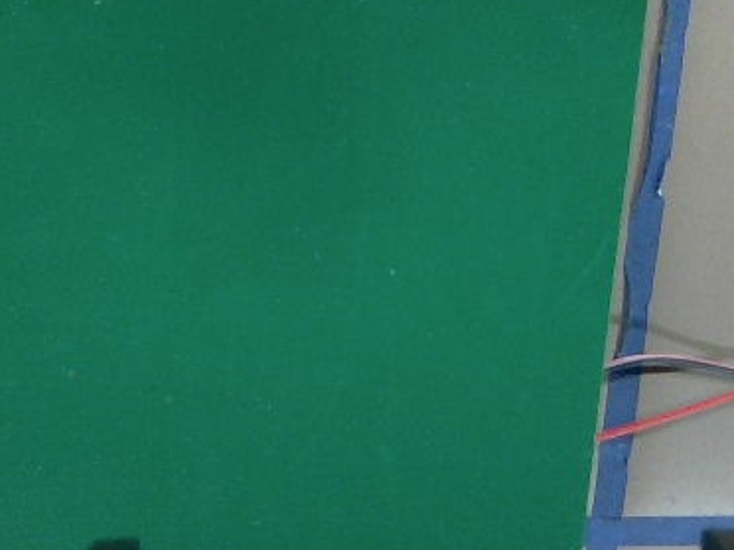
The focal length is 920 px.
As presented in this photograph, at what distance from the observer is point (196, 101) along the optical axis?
0.568 feet

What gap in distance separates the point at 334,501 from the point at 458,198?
0.226 feet

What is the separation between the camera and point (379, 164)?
181 mm

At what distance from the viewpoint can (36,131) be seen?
0.556ft

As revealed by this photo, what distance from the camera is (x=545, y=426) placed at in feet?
0.645

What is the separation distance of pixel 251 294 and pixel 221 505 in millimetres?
45

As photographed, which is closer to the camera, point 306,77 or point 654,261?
point 306,77

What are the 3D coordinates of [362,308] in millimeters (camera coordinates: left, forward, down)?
(1, 187, 7)

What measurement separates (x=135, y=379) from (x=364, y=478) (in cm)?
5.2

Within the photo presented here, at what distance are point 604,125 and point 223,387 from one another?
0.306 ft

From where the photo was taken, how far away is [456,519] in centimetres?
19.9

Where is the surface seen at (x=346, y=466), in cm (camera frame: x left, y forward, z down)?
(0.4, 19.4, 4.0)

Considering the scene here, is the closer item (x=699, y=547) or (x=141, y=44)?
(x=141, y=44)

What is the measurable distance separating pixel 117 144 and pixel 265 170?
0.028 metres

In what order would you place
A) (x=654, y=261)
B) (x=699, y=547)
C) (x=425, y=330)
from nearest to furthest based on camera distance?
(x=425, y=330) < (x=654, y=261) < (x=699, y=547)

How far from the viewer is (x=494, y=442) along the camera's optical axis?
19.6cm

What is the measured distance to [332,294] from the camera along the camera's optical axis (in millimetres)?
186

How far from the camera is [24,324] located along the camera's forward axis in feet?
0.581

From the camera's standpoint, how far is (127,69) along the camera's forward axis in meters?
0.170

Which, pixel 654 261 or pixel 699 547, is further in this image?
pixel 699 547

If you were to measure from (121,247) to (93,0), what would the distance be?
0.047 meters

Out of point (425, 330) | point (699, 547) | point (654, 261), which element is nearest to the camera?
point (425, 330)

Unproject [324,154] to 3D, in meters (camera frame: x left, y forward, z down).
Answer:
(0.008, 0.179, -0.024)
